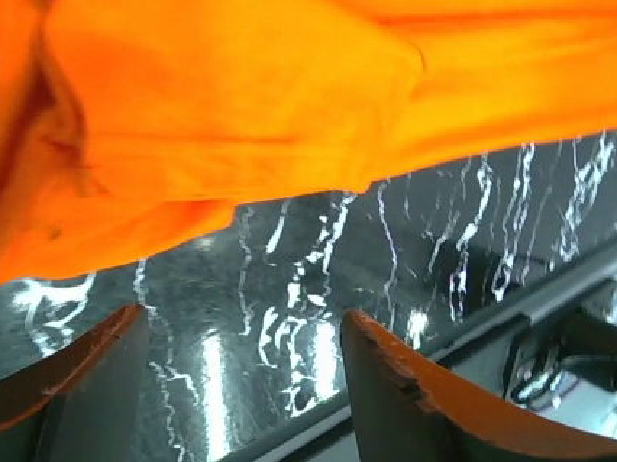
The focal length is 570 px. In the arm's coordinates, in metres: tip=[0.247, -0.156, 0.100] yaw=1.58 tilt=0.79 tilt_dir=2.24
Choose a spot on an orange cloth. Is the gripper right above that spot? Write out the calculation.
Orange cloth: at (160, 61)
Going straight down, the gripper lands at: (121, 236)
Offset right in the image: about 0.018 m
Offset up in the image: about 0.059 m
Image right, in the arm's axes = (cos(yaw), sin(yaw)) = (cos(1.58), sin(1.58)) = (-0.009, 1.000)
Image up, in the arm's axes = (-sin(yaw), cos(yaw)) = (-1.000, -0.009)
Move = offset right * image right + offset up * image up = 0.018 * (-0.009, 1.000) + 0.059 * (-1.000, -0.009) = (-0.059, 0.017) m
Target = tip + move = (0.247, -0.156) + (-0.059, 0.017) = (0.188, -0.139) m
Length of the move = sqrt((-0.059)^2 + 0.017^2) = 0.061 m
Lined up (within 0.02 m)? 0.061 >= 0.02, so no
